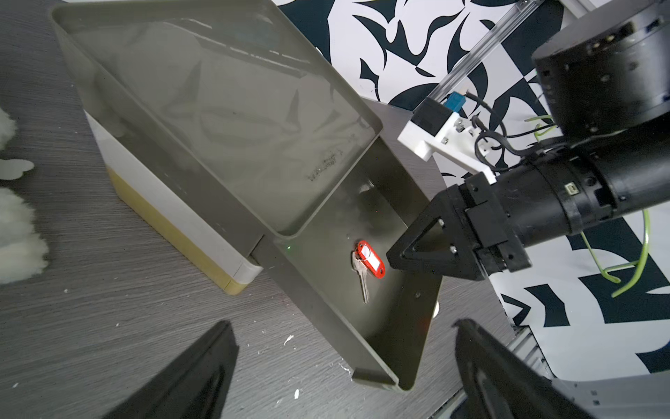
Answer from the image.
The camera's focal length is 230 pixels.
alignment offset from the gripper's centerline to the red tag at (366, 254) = right by 29 mm; down by 84 mm
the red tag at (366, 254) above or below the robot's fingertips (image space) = above
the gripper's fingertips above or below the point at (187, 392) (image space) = above
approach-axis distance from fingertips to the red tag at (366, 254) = 154 mm
